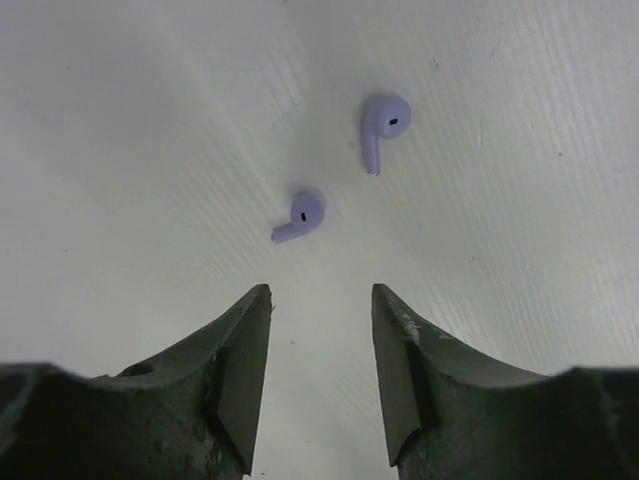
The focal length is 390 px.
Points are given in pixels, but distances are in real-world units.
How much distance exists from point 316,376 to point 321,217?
0.122m

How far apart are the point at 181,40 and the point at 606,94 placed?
161 millimetres

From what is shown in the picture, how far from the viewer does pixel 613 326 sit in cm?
19.8

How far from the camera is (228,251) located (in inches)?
8.08

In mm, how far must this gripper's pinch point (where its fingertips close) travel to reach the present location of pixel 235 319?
51

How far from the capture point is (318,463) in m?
0.316

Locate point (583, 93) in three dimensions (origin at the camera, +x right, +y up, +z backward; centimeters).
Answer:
(9.5, 5.3, -14.1)

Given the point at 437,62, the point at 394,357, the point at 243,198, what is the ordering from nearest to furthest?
the point at 394,357
the point at 437,62
the point at 243,198

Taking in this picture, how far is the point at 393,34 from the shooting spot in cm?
14.0

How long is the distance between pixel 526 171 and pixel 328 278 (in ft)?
0.346

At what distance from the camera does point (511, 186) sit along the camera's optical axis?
164 mm

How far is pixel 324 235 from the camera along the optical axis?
0.628ft

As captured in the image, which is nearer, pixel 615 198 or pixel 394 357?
pixel 394 357

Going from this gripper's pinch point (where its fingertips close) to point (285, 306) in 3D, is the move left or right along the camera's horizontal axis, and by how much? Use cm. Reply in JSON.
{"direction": "left", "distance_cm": 2.1}

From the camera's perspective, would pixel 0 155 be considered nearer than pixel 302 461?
Yes

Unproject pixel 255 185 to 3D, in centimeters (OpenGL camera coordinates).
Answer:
(-3.3, 2.5, -18.1)

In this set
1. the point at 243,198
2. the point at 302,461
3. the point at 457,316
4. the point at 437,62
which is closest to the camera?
the point at 437,62

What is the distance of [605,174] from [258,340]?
15.1 cm

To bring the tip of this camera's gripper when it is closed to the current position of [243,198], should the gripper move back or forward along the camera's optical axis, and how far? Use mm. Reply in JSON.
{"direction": "forward", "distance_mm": 37}

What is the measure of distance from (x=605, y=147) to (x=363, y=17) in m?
0.106

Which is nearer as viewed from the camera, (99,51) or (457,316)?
(99,51)

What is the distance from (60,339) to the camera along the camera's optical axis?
0.885 feet

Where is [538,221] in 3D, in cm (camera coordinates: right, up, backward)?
(9.5, 0.8, -17.2)

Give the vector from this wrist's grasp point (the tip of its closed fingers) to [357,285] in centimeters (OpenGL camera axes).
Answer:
(1.9, -0.5, -5.7)

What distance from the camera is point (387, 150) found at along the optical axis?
0.536 feet

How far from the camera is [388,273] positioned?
0.199 meters

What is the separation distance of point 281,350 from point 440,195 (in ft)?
0.454
